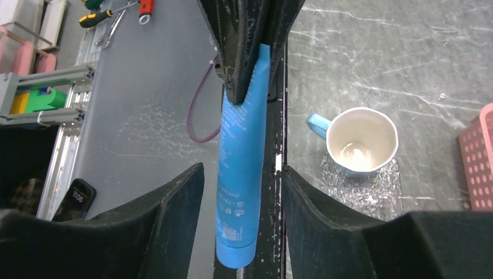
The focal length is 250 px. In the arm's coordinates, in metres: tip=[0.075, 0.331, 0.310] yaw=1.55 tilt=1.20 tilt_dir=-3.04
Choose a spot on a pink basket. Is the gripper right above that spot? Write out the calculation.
Pink basket: pixel (475, 136)
Spot straight below the gripper: (241, 169)
Error right in the image ~ 0.232 m
Error up in the image ~ 0.075 m
Image right, in the arm's axes = (cos(yaw), sin(yaw)) = (cos(1.55), sin(1.55)) = (0.021, 1.000)
Image up, in the arm's axes = (-sin(yaw), cos(yaw)) = (-1.000, 0.021)
Move = error right * image right + error up * image up = 0.232 * (0.021, 1.000) + 0.075 * (-1.000, 0.021) = (-0.070, 0.234) m
New position = tip + move = (0.075, 0.331) + (-0.070, 0.234) = (0.005, 0.565) m
Length of the move = sqrt((-0.070)**2 + 0.234**2) = 0.244 m
Lined up (within 0.02 m)? 0.244 >= 0.02, so no
